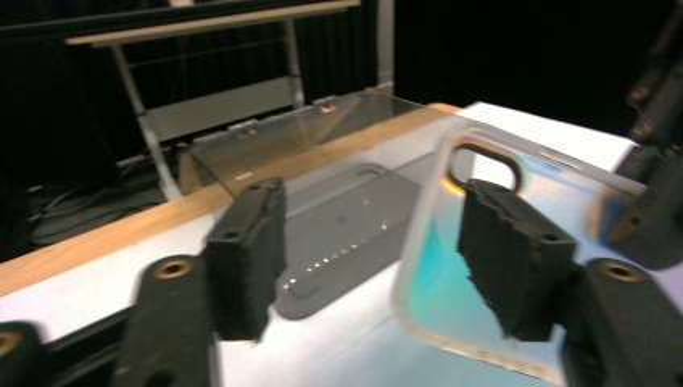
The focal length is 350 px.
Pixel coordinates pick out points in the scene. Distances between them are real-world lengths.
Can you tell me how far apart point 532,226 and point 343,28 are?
2.500m

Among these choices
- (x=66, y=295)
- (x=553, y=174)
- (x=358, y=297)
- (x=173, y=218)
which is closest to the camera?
(x=553, y=174)

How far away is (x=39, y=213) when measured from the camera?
1.617m

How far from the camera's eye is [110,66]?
1491mm

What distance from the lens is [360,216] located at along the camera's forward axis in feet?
0.862

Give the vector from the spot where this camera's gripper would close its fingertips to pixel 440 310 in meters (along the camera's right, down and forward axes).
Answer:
(0.026, 0.034, 0.011)

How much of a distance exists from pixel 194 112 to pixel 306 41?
3.033ft

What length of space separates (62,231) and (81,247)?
146.9 cm

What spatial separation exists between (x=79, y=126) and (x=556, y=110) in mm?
1741

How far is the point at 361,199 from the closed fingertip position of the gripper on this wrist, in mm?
143

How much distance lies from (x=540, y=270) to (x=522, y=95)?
1300 millimetres

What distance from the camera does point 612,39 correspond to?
36.07 inches

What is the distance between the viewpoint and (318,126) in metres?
0.418

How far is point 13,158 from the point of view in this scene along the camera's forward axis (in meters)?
1.489

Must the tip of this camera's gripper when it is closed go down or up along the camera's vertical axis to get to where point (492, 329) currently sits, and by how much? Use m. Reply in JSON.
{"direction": "down", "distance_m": 0.040}

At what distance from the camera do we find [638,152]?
0.465 feet

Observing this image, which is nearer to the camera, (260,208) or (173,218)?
(260,208)

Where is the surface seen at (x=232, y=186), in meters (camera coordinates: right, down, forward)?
(-0.119, -0.009, 0.383)

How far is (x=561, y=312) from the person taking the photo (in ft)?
0.232

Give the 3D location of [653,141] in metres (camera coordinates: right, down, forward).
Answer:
(0.126, -0.021, 0.140)

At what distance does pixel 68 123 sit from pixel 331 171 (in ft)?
4.664

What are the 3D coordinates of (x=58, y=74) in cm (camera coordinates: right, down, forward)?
(-103.7, -43.6, 127.1)

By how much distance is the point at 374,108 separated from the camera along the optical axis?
0.436 meters

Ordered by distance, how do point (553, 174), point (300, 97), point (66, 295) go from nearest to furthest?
1. point (553, 174)
2. point (66, 295)
3. point (300, 97)

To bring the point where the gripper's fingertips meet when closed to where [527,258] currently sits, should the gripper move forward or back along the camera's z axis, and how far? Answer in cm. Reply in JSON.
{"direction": "back", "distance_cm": 4.4}

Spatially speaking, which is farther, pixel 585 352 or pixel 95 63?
pixel 95 63

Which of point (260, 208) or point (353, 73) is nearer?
point (260, 208)
